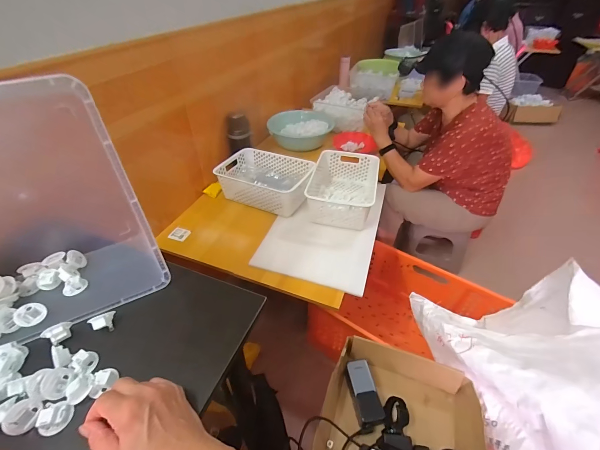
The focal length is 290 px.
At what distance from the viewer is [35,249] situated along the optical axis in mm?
472

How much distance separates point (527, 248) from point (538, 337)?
1297mm

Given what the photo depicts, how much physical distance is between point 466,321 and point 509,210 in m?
1.349

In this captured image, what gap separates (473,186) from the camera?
106.9 cm

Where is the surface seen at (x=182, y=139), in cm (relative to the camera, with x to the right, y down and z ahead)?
(-37.3, -27.1, 92.6)

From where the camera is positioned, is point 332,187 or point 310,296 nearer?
point 310,296

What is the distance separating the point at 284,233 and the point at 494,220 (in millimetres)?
1519

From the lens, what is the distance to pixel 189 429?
0.294m

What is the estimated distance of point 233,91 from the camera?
1051 millimetres

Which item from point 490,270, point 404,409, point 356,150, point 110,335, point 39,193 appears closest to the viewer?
point 110,335

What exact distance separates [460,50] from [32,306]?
118.6cm

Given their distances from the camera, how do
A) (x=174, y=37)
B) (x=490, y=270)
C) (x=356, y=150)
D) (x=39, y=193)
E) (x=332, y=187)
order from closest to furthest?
1. (x=39, y=193)
2. (x=174, y=37)
3. (x=332, y=187)
4. (x=356, y=150)
5. (x=490, y=270)

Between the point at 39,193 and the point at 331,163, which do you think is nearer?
the point at 39,193

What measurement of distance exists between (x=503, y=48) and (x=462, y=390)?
1701 millimetres

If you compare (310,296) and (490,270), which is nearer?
(310,296)

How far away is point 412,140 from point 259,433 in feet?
4.000

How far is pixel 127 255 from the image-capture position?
521mm

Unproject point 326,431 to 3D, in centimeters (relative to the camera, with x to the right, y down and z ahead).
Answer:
(5.7, 44.6, 63.2)

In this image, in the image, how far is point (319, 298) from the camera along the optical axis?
717mm

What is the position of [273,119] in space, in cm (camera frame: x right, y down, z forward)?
(-11.8, -46.7, 129.0)

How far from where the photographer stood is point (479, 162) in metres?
0.995

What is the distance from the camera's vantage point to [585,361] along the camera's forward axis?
59.1 cm

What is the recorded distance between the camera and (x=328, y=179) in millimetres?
1093
